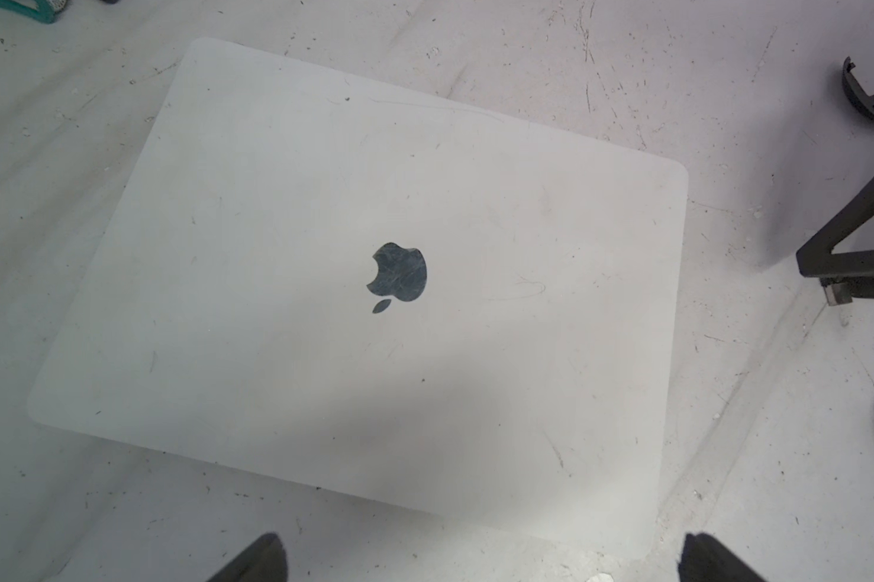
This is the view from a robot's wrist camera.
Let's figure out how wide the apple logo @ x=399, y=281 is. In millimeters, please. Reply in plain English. Edge to edge, the apple logo @ x=399, y=281 spans 27mm.
